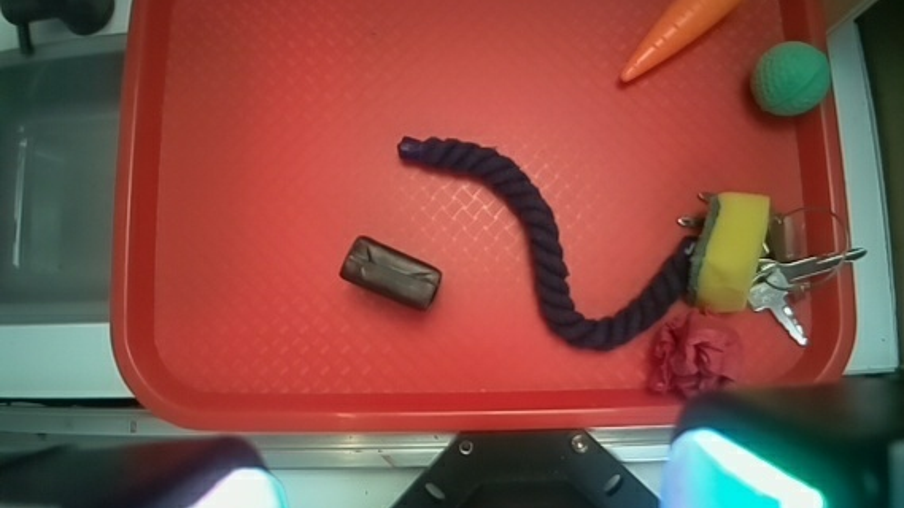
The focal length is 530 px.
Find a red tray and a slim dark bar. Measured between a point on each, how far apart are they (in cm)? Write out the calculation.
Red tray: pixel (318, 23), depth ≈ 31.0 cm
Slim dark bar: pixel (391, 270), depth ≈ 27.4 cm
Offset across the image ≈ 15.9 cm
Depth offset = 31.0 - 27.4 = 3.6 cm
Straight-line distance = √(offset across the image² + depth offset²) = √(15.9² + 3.6²) = 16.3 cm
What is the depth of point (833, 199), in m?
0.29
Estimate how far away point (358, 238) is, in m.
0.28
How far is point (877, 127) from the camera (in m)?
0.31
